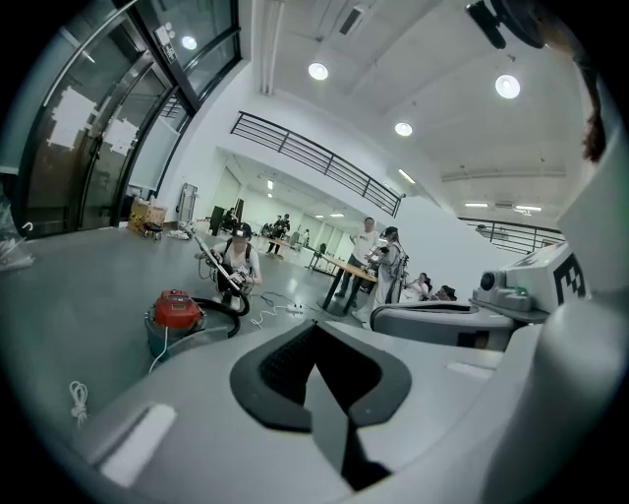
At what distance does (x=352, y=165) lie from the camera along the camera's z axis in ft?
14.676

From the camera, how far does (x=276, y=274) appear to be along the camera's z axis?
9.728 ft

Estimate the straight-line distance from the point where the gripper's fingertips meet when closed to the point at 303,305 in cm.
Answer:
210.0

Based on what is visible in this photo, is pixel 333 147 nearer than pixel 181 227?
No

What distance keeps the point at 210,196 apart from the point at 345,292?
5.036 m

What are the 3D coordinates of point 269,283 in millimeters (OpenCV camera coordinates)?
(-732, 554, 2385)

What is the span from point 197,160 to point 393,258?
14.564 feet

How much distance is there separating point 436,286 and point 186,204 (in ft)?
21.339

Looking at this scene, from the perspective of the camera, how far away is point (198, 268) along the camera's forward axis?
5.707 ft

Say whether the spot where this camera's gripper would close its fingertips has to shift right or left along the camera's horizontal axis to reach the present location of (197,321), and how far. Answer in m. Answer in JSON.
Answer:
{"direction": "left", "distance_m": 0.574}

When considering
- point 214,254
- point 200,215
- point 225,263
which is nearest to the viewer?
point 214,254

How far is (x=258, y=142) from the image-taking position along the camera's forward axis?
3526 millimetres

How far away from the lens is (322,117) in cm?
399.6

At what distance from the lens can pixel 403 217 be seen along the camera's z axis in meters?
4.921

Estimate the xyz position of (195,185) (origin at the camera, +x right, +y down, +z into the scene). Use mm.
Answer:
(-3002, -1628, 2994)

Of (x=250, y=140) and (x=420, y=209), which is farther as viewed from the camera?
(x=420, y=209)

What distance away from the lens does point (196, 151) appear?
2384mm

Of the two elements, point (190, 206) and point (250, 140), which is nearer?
point (190, 206)

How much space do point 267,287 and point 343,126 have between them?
5.501m

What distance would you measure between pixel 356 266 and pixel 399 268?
3.952ft

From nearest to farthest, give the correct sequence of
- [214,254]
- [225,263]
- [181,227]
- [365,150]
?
1. [214,254]
2. [225,263]
3. [181,227]
4. [365,150]

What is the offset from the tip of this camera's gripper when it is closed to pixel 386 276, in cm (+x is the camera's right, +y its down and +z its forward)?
(103.4, 32.3, 186.6)

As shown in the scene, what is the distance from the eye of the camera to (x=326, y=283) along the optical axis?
3.743 meters

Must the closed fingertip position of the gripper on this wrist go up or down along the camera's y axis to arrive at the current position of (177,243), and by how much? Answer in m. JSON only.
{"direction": "up", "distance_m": 0.162}

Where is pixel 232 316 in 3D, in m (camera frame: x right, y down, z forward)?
(-0.760, 0.625, 1.220)

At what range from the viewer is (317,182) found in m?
4.238

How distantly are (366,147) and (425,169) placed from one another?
289.1 centimetres
